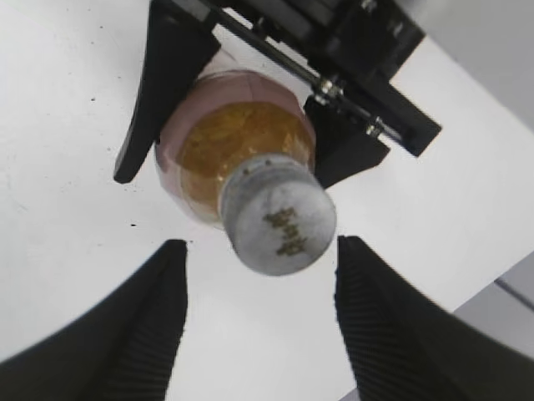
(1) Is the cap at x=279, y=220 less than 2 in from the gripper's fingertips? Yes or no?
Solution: yes
